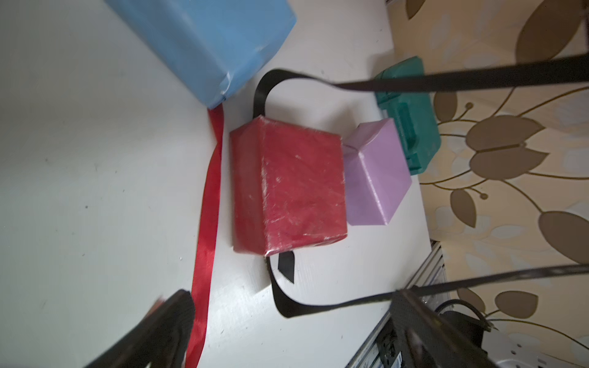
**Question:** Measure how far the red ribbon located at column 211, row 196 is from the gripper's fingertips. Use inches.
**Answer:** Around 7.1 inches, I'd say.

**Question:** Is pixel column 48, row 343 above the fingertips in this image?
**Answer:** No.

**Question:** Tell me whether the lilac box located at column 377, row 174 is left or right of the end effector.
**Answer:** That's right.

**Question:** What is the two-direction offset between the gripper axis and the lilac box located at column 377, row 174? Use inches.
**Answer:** It's 5.2 inches right and 1.8 inches down in the gripper's frame.

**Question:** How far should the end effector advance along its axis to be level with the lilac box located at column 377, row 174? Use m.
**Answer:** 0.234 metres from the fingertips.

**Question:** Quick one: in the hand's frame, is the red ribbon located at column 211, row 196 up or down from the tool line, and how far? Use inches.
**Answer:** Move the gripper 1.3 inches down.

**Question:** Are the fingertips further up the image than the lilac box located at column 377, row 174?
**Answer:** No.

